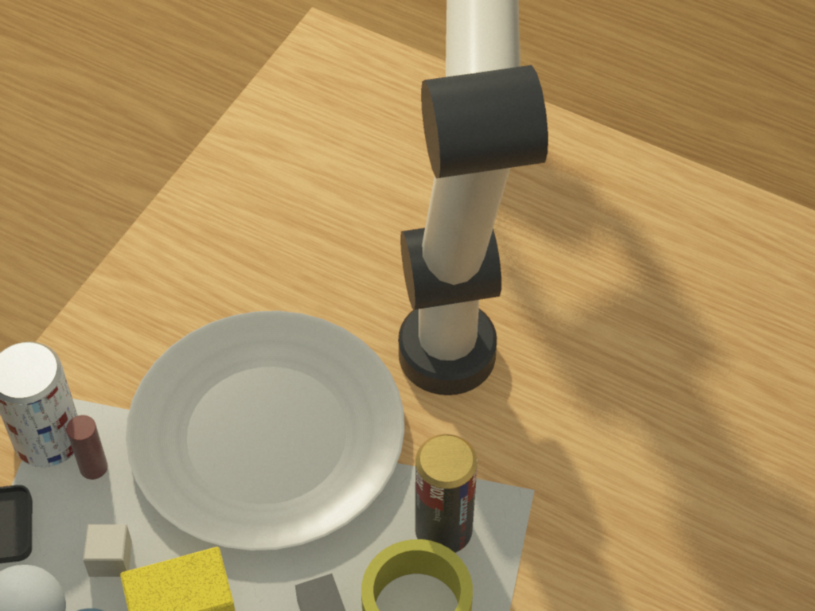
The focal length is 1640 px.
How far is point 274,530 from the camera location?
1491 mm

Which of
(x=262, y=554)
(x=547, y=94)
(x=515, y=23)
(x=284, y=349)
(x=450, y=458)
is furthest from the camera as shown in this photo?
(x=547, y=94)

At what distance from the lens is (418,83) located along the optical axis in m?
1.827

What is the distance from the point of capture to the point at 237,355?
1.606 meters

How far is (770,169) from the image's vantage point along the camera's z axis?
260.5 cm

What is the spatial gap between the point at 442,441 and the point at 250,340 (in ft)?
0.950

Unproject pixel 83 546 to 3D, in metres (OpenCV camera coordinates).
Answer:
(-0.296, 0.220, 1.497)

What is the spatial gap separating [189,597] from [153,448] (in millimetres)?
170

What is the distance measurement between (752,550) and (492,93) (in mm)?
560

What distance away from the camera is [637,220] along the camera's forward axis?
5.627 feet

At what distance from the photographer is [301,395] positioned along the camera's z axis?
1.585 meters

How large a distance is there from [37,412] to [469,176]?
484 mm

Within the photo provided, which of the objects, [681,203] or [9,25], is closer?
[681,203]

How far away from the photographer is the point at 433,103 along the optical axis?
45.77 inches

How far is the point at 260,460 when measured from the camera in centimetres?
154.4

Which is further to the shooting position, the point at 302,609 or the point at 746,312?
the point at 746,312

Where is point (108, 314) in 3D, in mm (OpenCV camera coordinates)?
(-300, 9, 1646)

